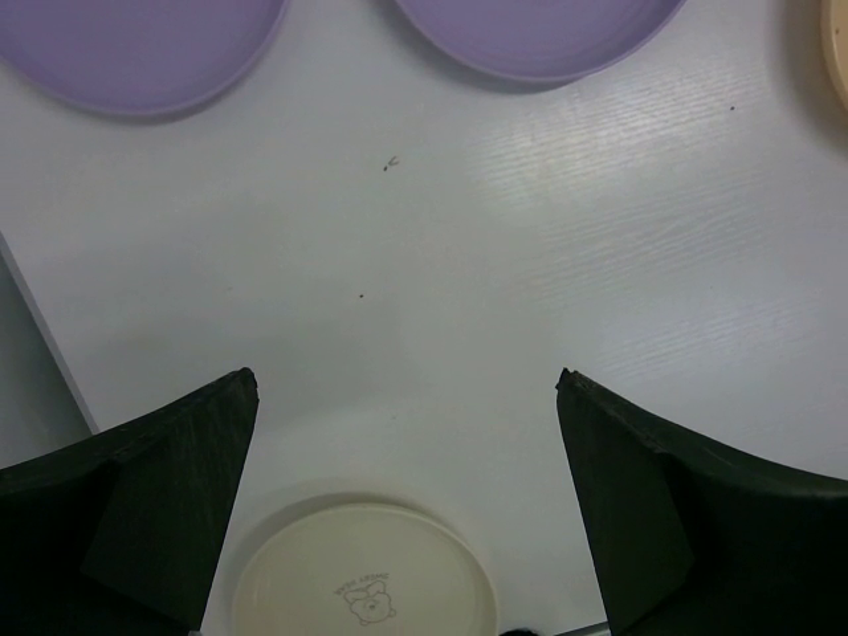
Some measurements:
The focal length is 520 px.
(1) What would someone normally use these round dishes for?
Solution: Holding or serving food
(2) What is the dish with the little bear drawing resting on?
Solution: The dish with the bear drawing is on a white surface.
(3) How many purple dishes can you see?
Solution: Two purple dishes
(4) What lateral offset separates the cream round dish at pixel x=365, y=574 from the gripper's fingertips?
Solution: 4.2 centimeters to the left or so.
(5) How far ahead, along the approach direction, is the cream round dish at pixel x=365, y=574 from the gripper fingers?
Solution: 2.4 centimeters or so.
